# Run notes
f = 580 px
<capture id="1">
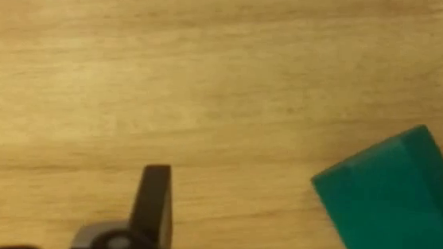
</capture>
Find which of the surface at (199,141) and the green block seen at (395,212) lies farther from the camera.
The surface at (199,141) is the more distant one.

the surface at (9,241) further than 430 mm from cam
No

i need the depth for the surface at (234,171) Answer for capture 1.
I'd say 202 mm.

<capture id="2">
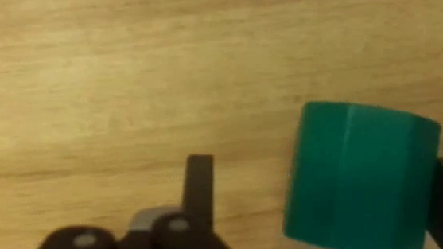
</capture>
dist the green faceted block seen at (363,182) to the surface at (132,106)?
About 78 mm apart.

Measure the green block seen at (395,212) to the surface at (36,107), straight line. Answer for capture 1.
~127 mm

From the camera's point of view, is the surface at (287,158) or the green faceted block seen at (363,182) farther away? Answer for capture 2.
That would be the surface at (287,158).

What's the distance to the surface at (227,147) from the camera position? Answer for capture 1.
203 mm, roughly.

